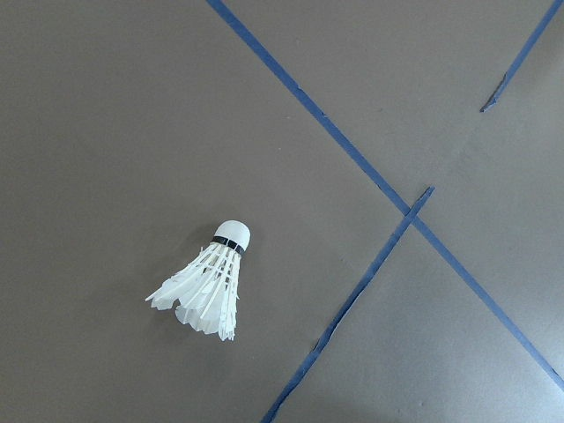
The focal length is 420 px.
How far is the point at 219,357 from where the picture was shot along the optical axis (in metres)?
0.336

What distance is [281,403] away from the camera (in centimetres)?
35.9

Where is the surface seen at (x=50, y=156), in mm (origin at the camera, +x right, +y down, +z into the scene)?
(-159, -43, 285)

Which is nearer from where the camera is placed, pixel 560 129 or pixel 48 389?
pixel 48 389

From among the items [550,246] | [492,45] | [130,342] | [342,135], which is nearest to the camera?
[130,342]

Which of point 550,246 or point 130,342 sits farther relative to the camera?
point 550,246

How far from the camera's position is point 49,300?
286mm

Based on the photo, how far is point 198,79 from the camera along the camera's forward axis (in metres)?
0.324

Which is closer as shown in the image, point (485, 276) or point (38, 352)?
point (38, 352)

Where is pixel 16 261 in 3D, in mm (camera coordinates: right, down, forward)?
(-178, 29, 278)

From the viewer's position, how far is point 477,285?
17.74 inches

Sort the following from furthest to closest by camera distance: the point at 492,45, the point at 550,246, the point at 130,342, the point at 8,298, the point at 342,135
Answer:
the point at 550,246
the point at 492,45
the point at 342,135
the point at 130,342
the point at 8,298

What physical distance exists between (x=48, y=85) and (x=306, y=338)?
11.07 inches

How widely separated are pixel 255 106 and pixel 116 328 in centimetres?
20.4

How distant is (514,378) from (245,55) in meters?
0.458

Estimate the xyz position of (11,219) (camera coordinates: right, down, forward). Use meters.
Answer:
(-0.181, 0.001, 0.276)

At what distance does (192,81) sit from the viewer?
32.2cm

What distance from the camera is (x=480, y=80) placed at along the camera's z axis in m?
0.446

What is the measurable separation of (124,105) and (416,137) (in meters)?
0.272

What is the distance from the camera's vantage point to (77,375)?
0.964 ft

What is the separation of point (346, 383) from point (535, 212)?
0.997 ft

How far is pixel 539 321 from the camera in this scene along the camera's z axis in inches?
19.41

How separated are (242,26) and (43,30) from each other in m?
0.145
